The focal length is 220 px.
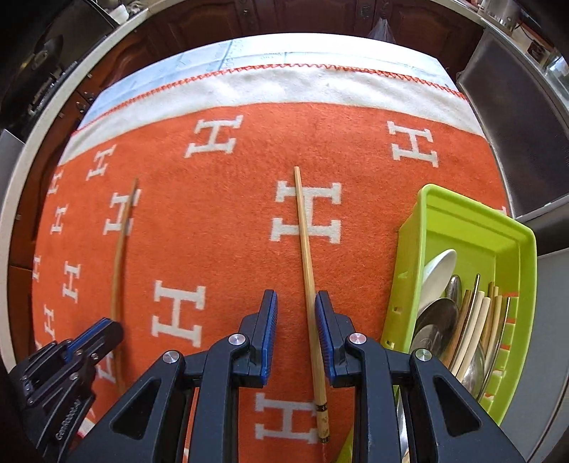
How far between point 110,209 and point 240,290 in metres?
0.16

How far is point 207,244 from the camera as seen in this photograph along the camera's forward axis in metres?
0.14

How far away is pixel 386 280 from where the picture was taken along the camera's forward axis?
12.3 cm

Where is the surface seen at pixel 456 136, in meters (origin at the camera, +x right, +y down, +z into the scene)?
(0.151, -0.101, 0.142)

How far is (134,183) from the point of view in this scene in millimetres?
155

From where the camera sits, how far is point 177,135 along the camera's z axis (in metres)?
0.16

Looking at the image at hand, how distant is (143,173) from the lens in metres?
0.16

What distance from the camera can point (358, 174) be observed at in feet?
0.45

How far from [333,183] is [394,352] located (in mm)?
107

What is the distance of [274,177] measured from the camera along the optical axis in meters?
0.14

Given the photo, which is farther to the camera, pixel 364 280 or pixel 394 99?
pixel 394 99

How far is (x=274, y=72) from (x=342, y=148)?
121mm

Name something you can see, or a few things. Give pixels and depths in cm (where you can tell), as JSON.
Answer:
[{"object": "lime-green plastic tray", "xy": [473, 221]}, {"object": "white ceramic soup spoon", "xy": [435, 274], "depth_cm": 10.4}]

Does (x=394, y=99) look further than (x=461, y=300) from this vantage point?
Yes

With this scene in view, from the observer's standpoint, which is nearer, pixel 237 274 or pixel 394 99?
pixel 237 274

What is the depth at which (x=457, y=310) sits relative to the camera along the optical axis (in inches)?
4.20

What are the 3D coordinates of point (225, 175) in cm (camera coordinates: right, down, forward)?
(-4.9, -5.0, 14.6)

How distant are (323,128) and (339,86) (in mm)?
60
